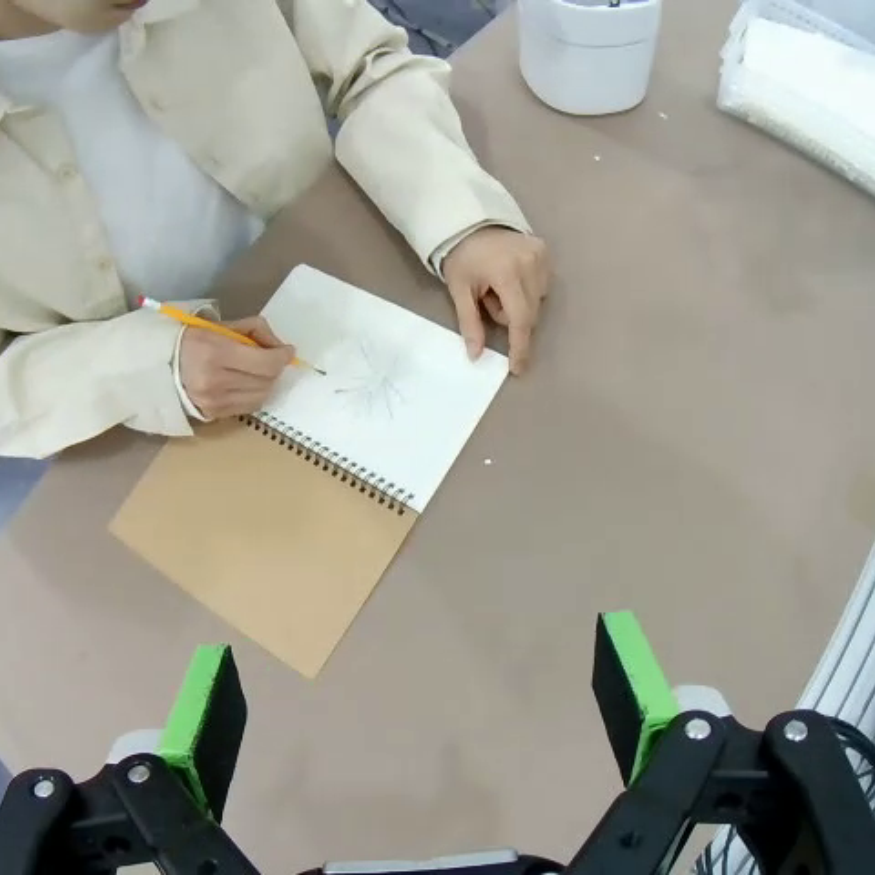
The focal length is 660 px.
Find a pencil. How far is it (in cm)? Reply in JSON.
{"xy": [168, 310], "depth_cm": 48.3}
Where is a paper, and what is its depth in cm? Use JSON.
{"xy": [400, 401], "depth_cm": 50.5}
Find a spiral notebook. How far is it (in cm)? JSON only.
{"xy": [277, 514], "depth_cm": 48.9}
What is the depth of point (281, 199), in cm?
60.5
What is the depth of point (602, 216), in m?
0.54
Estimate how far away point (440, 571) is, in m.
0.46
